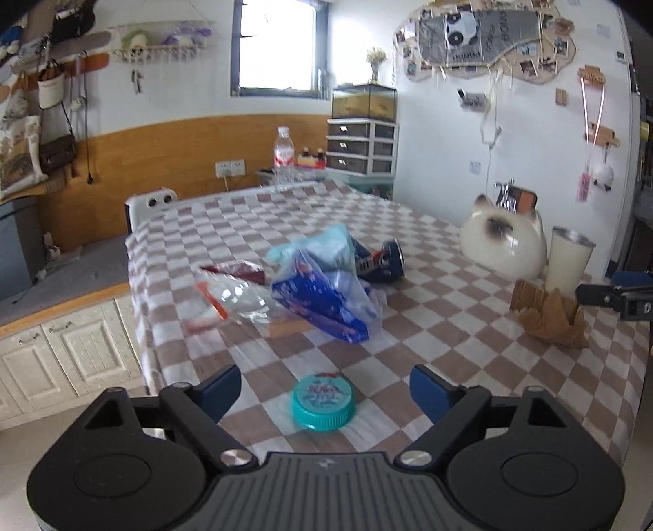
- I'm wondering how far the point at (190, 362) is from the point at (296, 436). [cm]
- My estimate is 13.1 centimetres.
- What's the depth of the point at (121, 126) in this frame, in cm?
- 106.6 centimetres, roughly.
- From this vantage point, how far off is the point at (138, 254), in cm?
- Somewhere near 52.3 centimetres.
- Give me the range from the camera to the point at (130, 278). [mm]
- Depth: 488 millimetres.
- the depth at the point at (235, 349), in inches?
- Close to 11.3 inches.
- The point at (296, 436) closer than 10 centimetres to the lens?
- no
